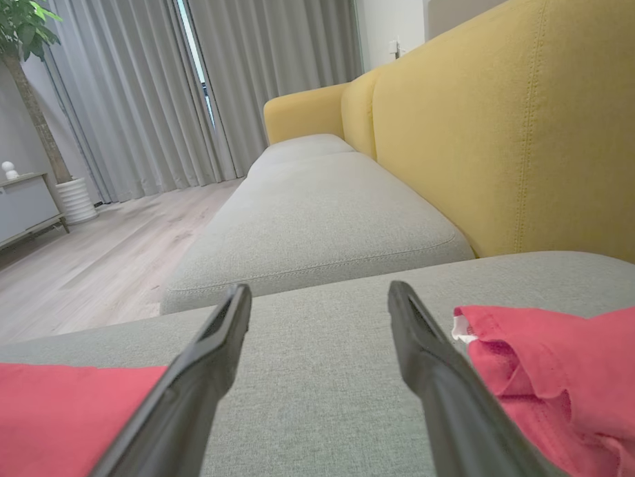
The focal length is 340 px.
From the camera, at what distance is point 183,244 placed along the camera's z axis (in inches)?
72.90

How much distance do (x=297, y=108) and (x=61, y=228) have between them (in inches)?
89.36

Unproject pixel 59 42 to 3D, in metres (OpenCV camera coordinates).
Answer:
(-2.348, -1.787, 3.116)

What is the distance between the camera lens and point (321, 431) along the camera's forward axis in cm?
20.1

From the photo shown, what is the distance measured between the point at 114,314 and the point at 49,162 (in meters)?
2.532

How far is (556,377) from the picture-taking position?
5.67 inches

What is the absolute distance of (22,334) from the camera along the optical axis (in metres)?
1.211

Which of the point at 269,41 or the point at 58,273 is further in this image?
the point at 269,41

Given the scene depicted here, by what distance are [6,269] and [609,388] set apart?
284.2cm

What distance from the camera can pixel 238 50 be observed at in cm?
325.6

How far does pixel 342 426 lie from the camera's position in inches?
7.96

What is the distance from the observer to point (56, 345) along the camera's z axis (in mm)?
377

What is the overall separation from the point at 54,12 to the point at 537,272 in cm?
429.6

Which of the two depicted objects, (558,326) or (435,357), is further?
(558,326)

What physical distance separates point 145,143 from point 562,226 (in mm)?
3760

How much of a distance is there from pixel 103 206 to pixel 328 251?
3.759 meters

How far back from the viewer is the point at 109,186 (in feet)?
11.810

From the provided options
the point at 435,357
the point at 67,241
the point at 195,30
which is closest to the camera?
the point at 435,357

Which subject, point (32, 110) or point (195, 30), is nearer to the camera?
point (32, 110)

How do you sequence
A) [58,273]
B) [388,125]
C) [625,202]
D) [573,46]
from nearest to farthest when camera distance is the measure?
[573,46], [625,202], [388,125], [58,273]

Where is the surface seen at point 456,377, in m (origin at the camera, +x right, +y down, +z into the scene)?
(0.030, 0.030, 0.070)

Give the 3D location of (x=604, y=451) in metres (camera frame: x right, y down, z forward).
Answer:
(0.114, 0.084, 0.124)

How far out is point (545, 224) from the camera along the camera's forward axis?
48.9 cm
